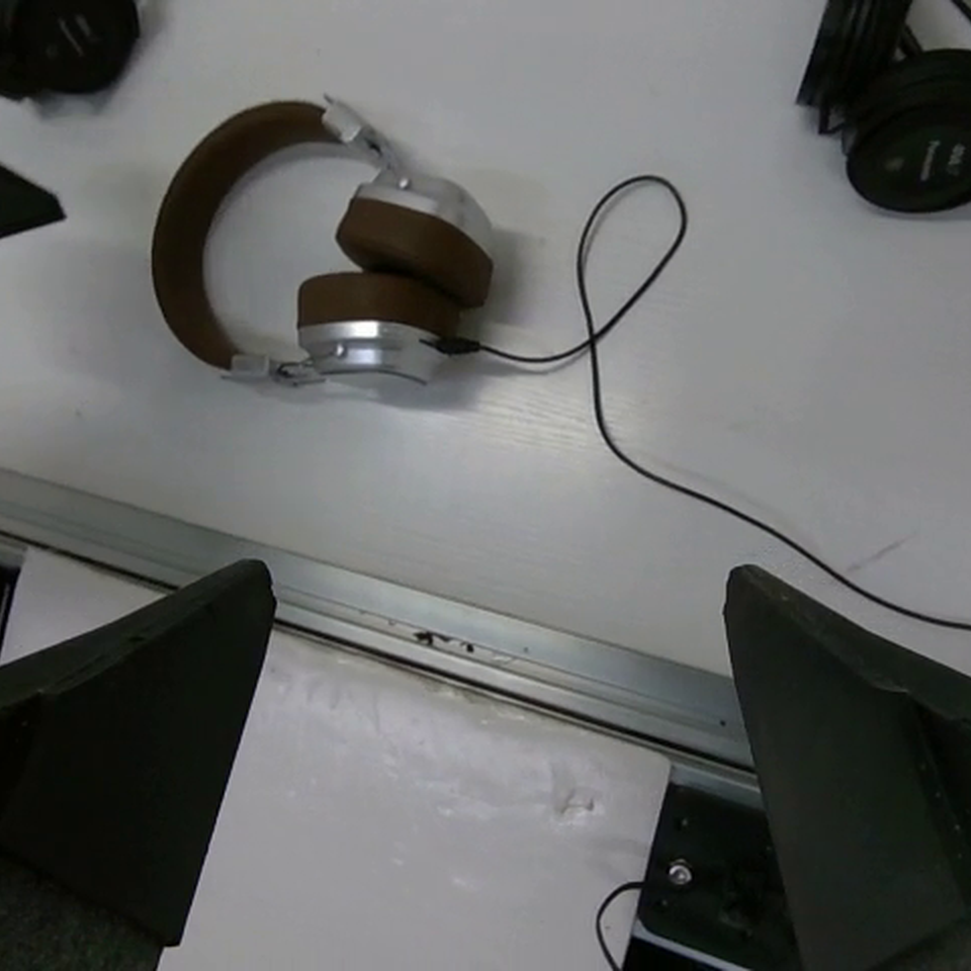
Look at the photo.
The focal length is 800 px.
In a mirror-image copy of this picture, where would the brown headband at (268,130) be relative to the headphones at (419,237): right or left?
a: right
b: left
a
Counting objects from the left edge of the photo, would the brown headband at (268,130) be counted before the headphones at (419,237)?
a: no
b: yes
b
